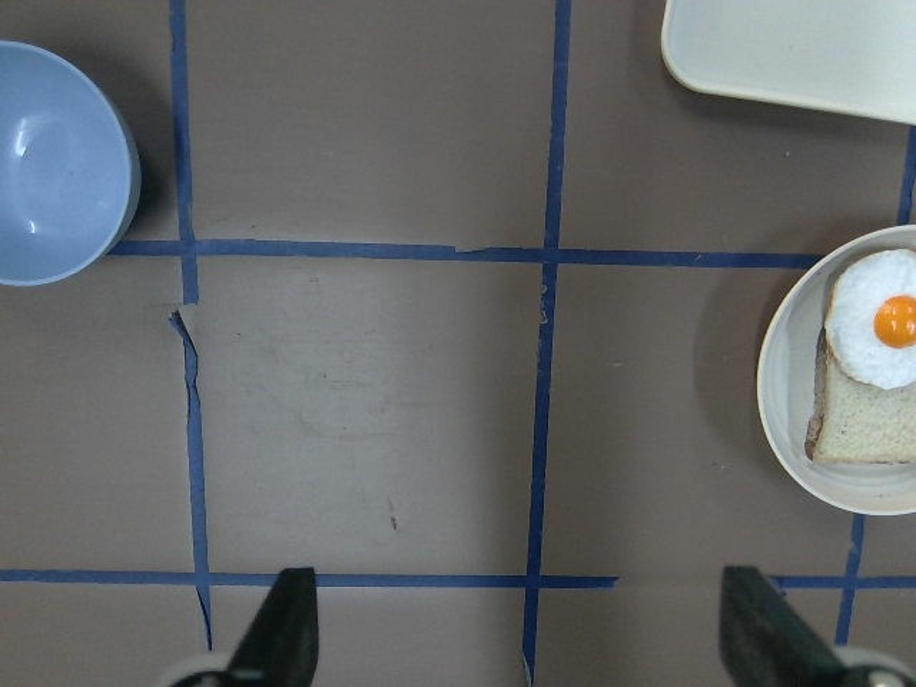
Input: Determine the displacement, expressed in the gripper frame, that brings the fingertips to the fried egg at pixel <869, 322>. Give it in centimetres.
Output: right: 25.2 centimetres, then up: 4.2 centimetres, then forward: 28.2 centimetres
